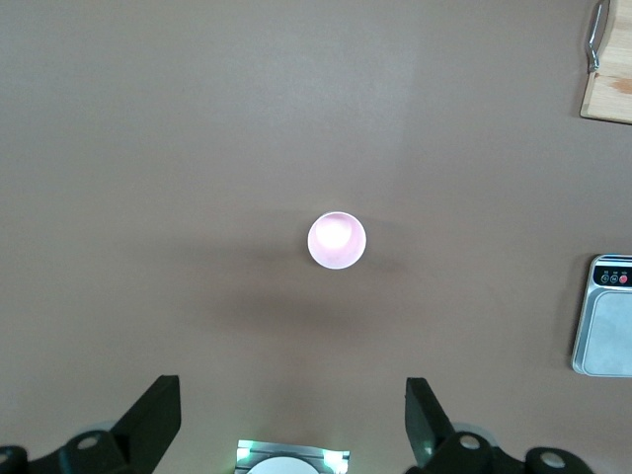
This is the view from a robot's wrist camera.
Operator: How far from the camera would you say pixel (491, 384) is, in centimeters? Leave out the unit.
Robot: 64.6
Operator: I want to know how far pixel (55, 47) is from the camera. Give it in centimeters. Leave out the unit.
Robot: 51.5
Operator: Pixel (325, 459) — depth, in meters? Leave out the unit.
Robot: 0.668
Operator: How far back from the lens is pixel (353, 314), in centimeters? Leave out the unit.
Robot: 61.1
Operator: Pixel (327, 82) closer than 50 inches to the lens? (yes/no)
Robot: yes
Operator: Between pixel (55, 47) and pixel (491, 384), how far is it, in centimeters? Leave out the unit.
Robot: 83.4
